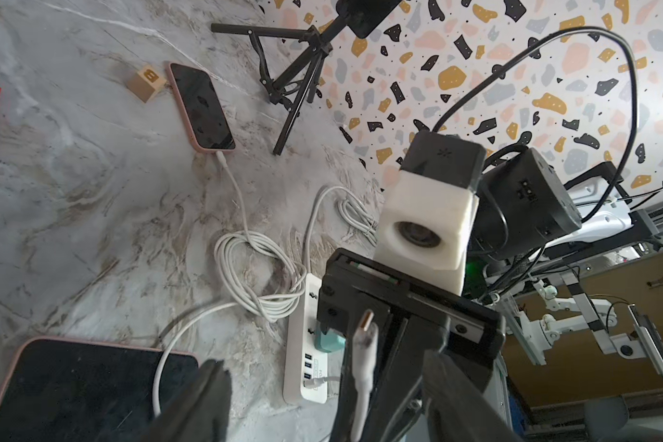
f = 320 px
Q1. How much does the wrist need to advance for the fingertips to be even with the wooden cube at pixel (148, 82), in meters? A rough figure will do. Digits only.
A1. 0.37

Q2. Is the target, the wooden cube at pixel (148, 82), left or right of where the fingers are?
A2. left

